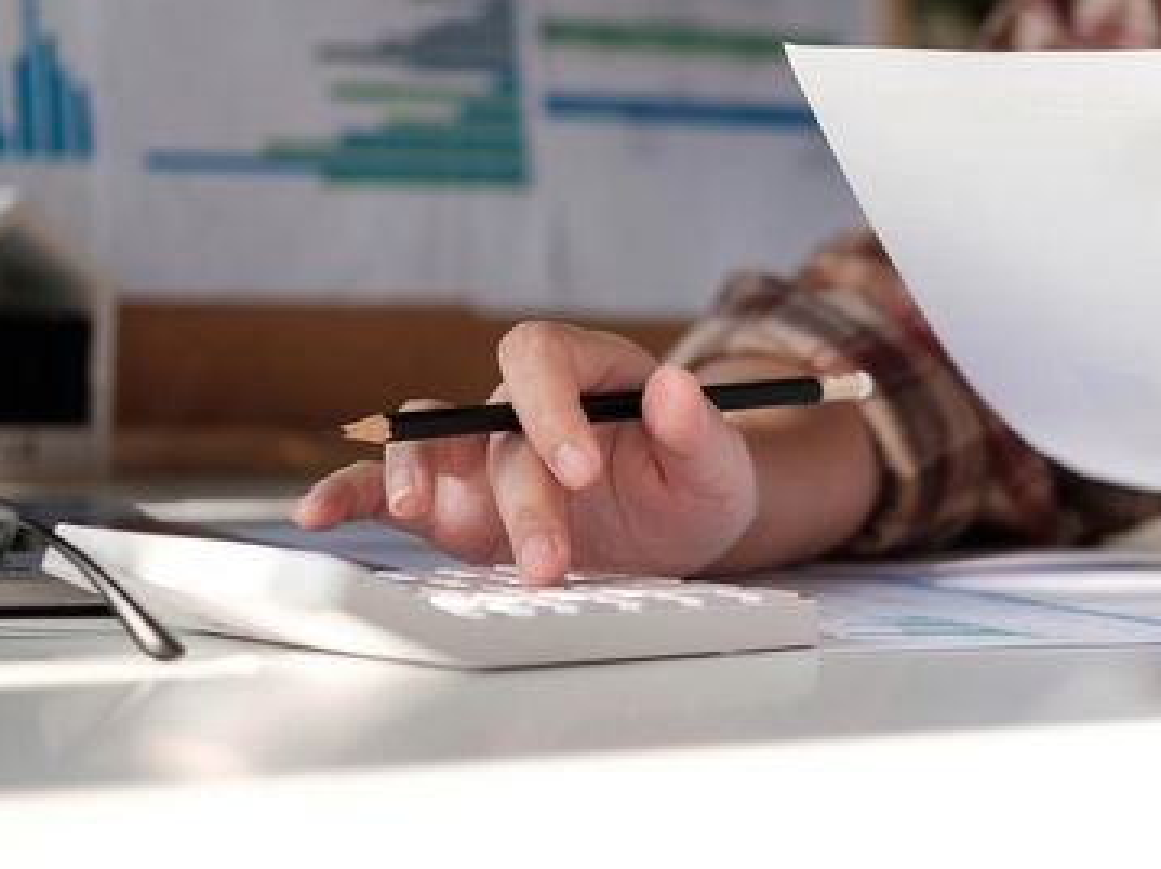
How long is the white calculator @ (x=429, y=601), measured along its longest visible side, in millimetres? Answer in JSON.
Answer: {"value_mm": 181}
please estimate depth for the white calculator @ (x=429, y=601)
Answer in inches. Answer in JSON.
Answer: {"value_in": 39.7}
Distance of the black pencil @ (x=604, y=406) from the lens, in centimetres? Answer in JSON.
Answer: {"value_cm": 116.1}
